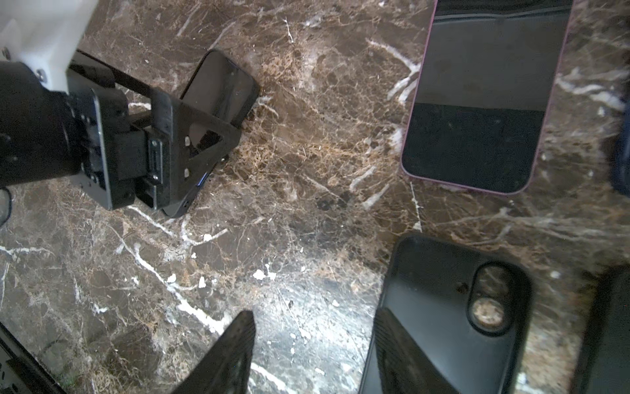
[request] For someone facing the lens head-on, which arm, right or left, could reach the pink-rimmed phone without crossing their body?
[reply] left
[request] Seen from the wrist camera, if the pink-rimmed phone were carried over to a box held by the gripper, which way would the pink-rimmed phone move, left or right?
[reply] left
